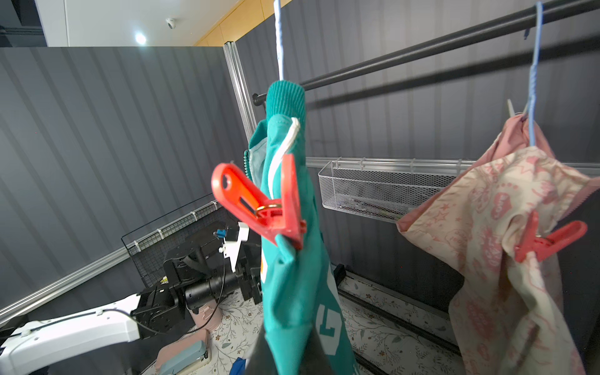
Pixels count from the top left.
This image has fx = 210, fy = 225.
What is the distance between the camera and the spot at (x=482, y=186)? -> 275 mm
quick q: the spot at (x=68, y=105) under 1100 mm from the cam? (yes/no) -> yes
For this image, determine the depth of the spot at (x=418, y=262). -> 680 mm
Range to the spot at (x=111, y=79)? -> 621 mm
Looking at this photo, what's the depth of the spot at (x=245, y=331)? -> 748 mm
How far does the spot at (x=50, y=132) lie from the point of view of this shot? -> 547 mm
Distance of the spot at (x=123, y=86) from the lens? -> 643 mm
